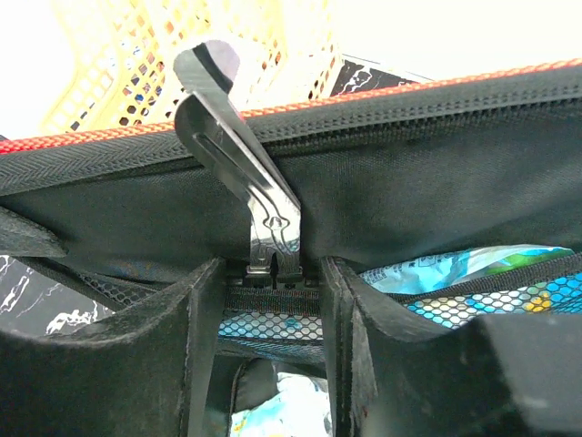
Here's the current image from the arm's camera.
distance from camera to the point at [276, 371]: 0.319 m
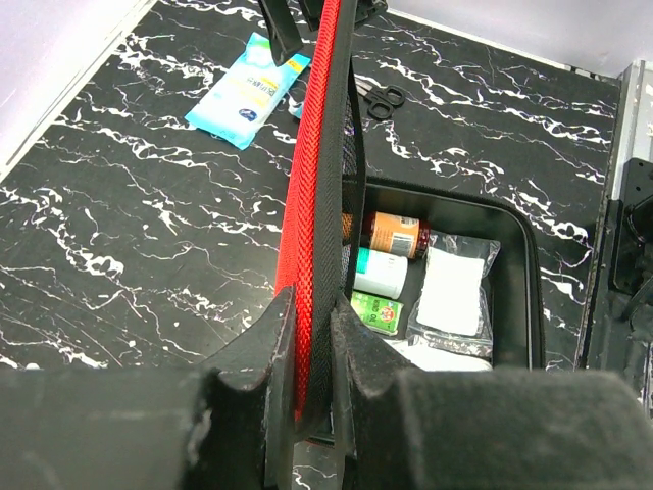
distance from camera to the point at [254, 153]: 0.517 m
